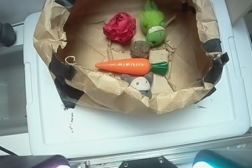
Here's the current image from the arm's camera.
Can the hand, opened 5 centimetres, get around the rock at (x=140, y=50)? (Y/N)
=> Y
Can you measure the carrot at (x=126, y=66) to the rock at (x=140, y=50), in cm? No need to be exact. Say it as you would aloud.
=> four centimetres
